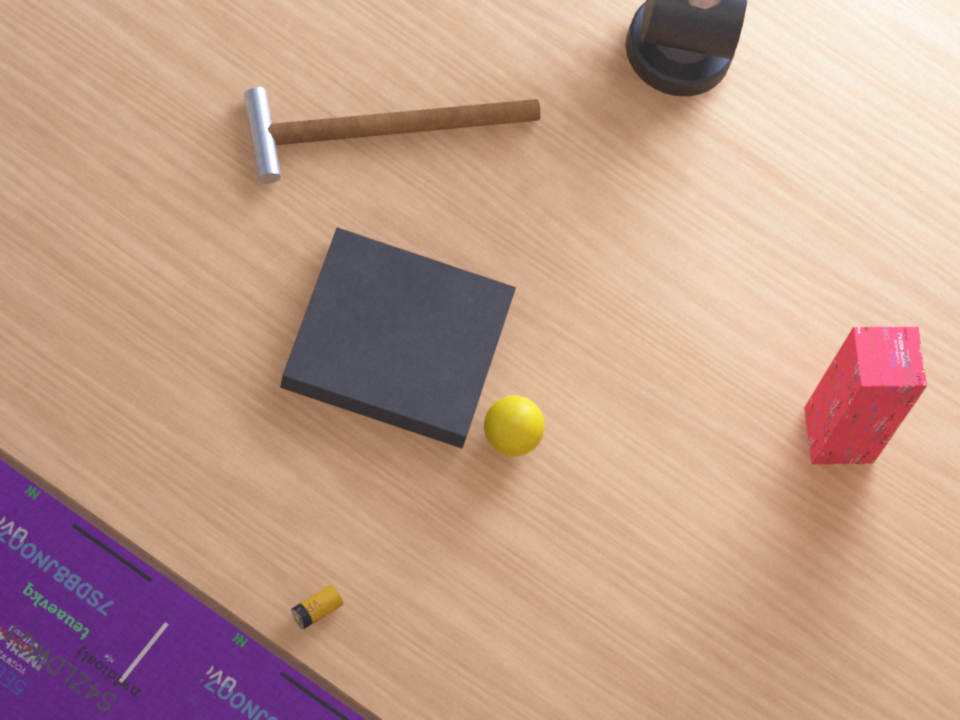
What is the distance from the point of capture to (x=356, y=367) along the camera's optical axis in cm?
325.0

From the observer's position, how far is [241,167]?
336.9 cm

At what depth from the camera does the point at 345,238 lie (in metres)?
3.31

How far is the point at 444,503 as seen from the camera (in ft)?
10.62

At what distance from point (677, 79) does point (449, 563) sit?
0.66m

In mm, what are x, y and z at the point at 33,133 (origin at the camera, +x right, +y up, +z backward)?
(-503, 255, -3350)

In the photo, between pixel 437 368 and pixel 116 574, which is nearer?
pixel 437 368

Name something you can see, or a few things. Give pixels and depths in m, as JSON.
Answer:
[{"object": "box", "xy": [865, 395], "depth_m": 3.143}, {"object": "ball", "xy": [514, 426], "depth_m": 3.215}]

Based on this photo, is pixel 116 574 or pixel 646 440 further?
pixel 116 574

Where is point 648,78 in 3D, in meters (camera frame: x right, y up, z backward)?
(0.197, 0.329, -3.474)

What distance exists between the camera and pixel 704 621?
3.22 m

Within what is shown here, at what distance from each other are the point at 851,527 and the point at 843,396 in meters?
0.18

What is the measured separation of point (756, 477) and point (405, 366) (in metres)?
0.41

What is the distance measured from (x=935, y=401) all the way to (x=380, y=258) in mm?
651

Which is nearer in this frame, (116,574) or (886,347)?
(886,347)

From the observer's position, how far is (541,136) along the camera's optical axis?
344.1 cm

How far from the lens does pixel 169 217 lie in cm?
333.1

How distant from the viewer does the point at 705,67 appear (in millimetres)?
3469
